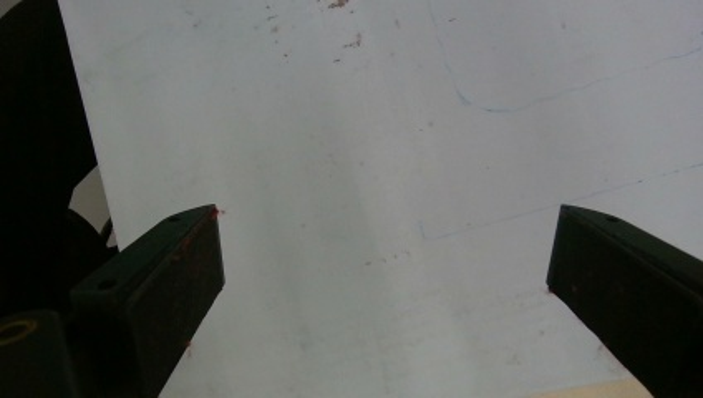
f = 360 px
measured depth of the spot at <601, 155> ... 11.1 in
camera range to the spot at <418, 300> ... 12.0 in
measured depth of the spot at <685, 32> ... 10.7 in
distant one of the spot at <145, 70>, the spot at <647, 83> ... the spot at <145, 70>
